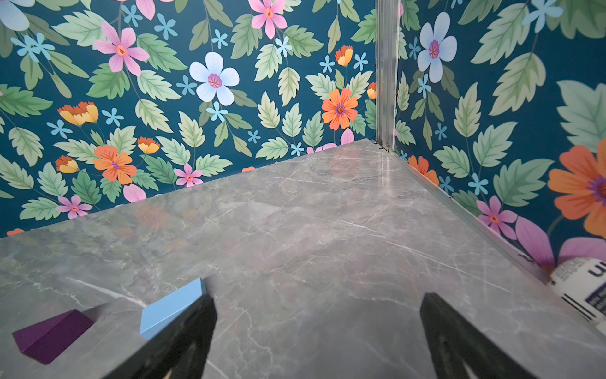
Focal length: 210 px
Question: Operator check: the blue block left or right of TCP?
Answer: left

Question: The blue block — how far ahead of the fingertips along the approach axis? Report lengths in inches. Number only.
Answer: 3.4

